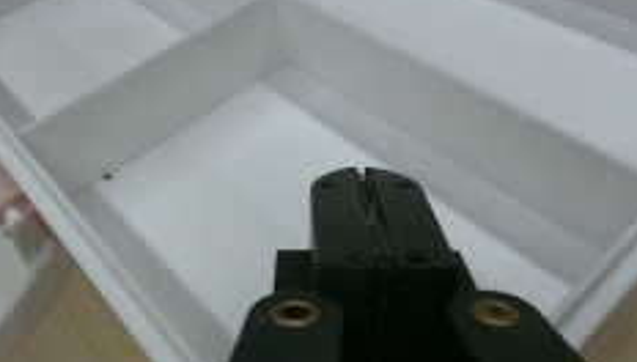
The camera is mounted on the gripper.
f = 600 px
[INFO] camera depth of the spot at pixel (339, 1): 19.3 cm.
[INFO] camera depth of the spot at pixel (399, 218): 7.9 cm.
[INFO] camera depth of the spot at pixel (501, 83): 15.1 cm.
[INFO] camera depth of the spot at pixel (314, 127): 15.0 cm.
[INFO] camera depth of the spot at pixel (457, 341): 6.3 cm.
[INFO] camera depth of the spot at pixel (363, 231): 7.8 cm.
